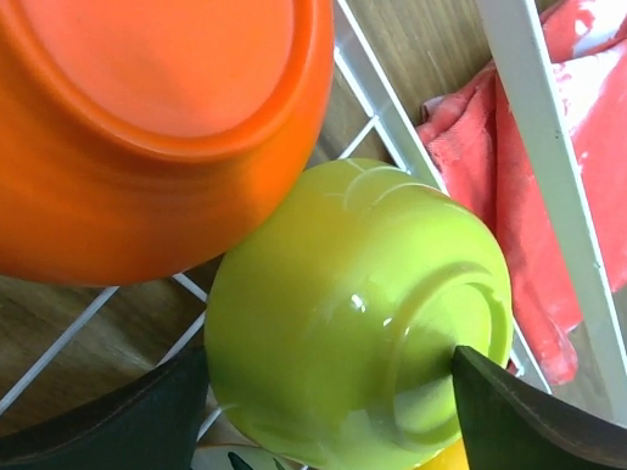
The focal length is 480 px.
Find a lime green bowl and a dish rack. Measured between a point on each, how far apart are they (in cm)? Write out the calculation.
Lime green bowl: pixel (342, 307), depth ≈ 12.3 cm
Dish rack: pixel (510, 21), depth ≈ 10.8 cm
Offset across the image ≈ 7.6 cm
Depth offset = 12.3 - 10.8 = 1.5 cm
Distance = √(offset across the image² + depth offset²) = √(7.6² + 1.5²) = 7.7 cm
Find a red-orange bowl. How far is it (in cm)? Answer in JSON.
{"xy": [132, 134], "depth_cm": 7.0}
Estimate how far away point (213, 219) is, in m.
0.098
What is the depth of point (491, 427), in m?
0.108
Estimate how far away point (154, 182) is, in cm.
8.0
